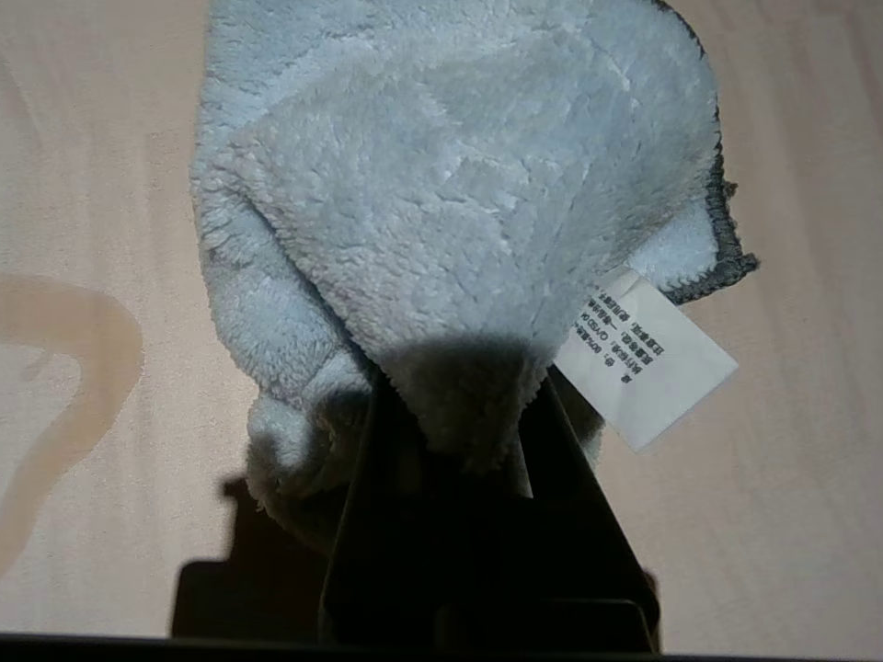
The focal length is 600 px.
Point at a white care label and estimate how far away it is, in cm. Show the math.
Position in the image: (643, 364)
Edges: (590, 403), (680, 313)
Apparent size = sqrt((680 - 590)^2 + (403 - 313)^2) = 127 px
Real size ≈ 2.2 cm
Depth = focal length * real size / apparent size = 600 * 2.2 / 127 = 10.4 cm
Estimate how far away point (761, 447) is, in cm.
16.3
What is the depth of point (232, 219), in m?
0.105
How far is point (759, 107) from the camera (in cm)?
18.4
